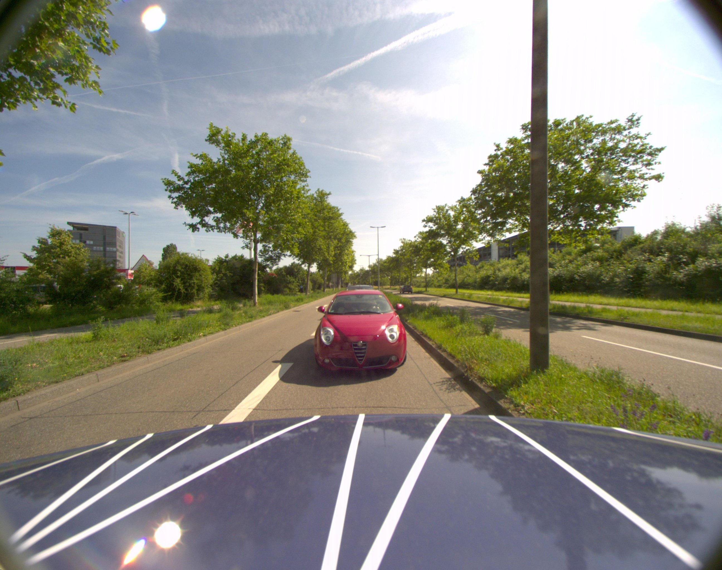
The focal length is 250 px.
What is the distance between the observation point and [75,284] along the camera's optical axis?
507 inches

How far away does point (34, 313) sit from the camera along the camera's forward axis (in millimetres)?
10851

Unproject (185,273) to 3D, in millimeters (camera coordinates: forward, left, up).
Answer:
(19081, 13320, 1103)

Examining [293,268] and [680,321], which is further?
[293,268]

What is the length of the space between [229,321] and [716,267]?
93.2 feet

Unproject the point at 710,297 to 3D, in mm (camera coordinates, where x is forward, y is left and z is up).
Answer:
(16060, -22075, -601)

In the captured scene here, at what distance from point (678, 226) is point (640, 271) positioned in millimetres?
8424

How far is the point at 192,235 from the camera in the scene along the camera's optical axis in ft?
45.4

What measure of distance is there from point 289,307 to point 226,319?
5.49 m

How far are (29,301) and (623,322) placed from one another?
78.2ft

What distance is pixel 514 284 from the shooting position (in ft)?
120

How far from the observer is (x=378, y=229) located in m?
37.7

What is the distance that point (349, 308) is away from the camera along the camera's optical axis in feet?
20.4

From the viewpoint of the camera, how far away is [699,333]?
7575mm

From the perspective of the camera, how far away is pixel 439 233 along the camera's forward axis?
3120 centimetres

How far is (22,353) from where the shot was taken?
621 cm

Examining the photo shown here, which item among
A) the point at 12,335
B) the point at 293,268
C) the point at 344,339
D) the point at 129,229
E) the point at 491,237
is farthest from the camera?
the point at 293,268

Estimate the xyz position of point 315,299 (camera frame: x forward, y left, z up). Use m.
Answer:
(25.46, 4.68, -1.15)

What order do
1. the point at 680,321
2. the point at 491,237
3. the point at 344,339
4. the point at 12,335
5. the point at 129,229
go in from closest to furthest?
the point at 344,339 → the point at 12,335 → the point at 680,321 → the point at 491,237 → the point at 129,229

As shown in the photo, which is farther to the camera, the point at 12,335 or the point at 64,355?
the point at 12,335

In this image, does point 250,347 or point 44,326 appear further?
point 44,326

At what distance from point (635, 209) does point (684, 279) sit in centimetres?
868

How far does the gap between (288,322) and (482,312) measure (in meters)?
10.9
